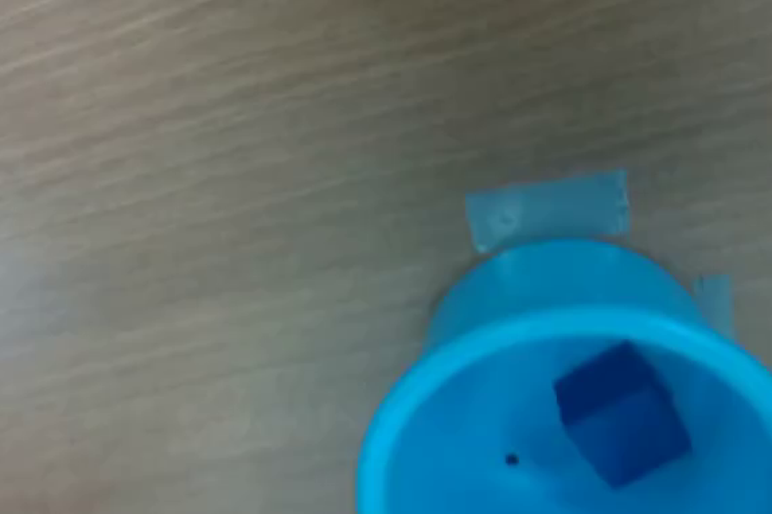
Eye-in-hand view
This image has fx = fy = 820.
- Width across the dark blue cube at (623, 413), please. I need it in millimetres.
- Roughly 30 millimetres
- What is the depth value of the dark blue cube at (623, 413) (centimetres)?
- Roughly 21.6 centimetres
